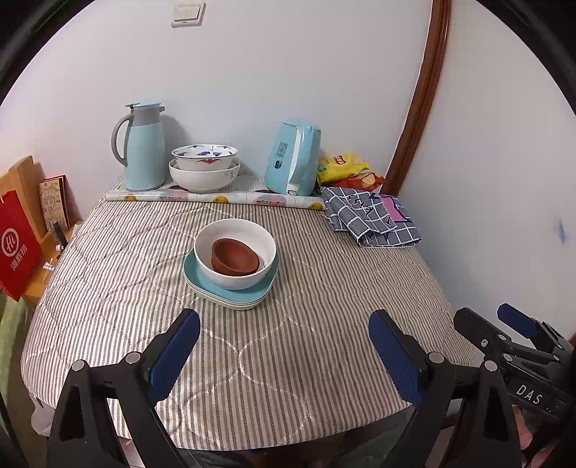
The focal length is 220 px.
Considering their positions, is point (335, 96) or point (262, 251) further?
point (335, 96)

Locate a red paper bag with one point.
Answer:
(18, 240)

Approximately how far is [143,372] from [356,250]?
1.603 ft

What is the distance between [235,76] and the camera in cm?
47.1

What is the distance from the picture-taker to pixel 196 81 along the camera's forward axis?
1.483 feet

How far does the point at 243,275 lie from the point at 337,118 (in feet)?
1.993

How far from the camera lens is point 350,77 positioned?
516mm

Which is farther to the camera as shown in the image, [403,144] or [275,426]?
[403,144]

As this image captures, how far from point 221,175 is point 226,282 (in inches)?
12.17

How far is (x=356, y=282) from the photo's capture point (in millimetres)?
417

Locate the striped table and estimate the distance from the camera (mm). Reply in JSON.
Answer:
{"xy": [288, 359], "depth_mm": 278}

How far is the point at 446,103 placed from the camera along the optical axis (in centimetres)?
46.5

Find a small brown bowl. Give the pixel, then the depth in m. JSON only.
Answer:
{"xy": [234, 256], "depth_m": 0.326}

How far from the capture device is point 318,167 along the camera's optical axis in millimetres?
643

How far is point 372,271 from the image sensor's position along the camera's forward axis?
0.451m

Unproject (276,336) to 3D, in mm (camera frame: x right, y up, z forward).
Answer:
(-12, -123, 302)

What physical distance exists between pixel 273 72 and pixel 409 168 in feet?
1.940

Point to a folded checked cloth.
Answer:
(367, 215)

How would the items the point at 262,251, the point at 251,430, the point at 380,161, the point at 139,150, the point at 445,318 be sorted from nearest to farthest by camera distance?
the point at 251,430, the point at 262,251, the point at 445,318, the point at 139,150, the point at 380,161

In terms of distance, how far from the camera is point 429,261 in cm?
63.7

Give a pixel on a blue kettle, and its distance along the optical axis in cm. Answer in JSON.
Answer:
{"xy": [293, 158], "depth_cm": 52.3}

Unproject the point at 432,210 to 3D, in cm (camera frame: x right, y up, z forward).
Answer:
(50.0, 13.4, 62.1)

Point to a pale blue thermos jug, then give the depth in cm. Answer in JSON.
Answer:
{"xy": [142, 143], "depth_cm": 42.2}
